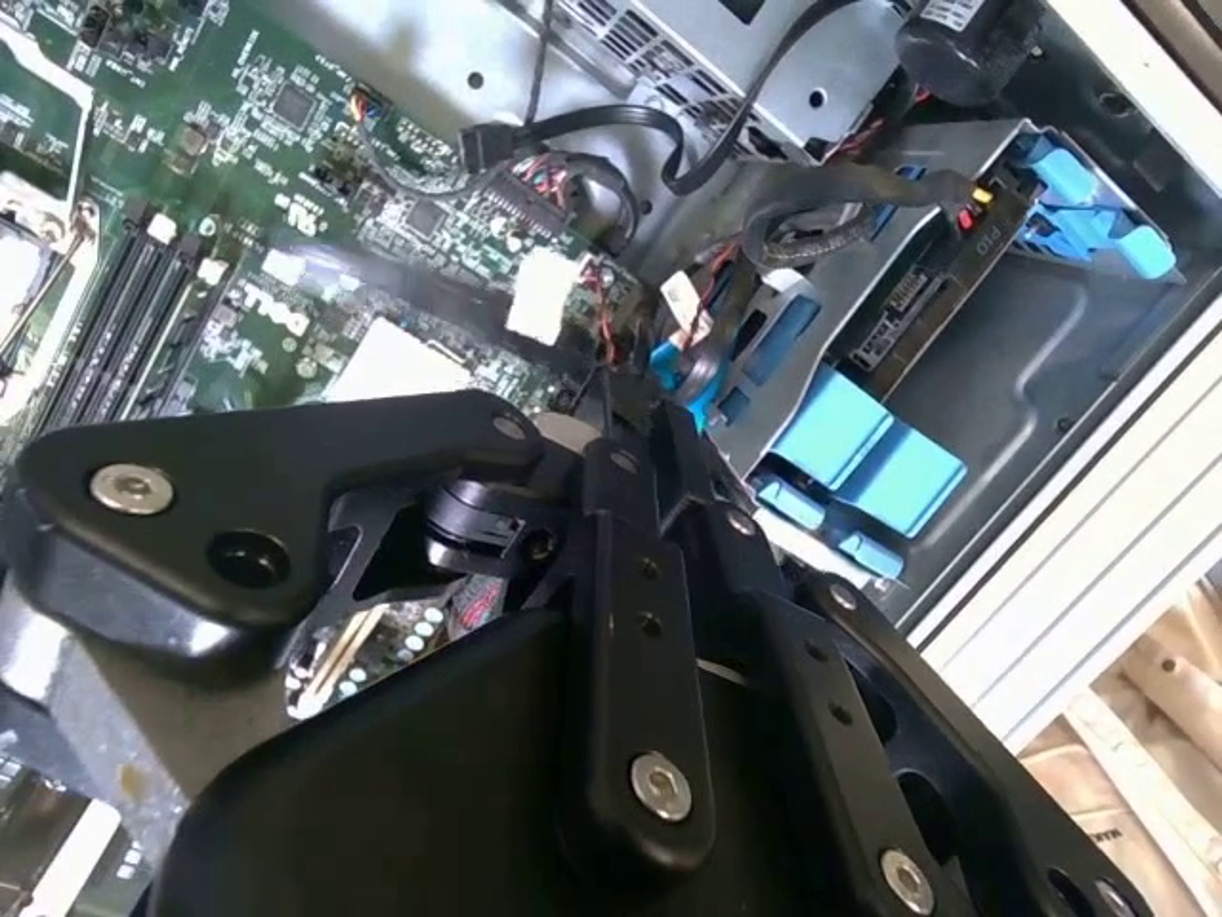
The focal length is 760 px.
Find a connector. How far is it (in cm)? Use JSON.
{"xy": [485, 144], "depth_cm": 26.2}
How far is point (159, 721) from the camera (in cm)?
6.2
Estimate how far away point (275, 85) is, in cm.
27.0
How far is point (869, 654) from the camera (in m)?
0.105
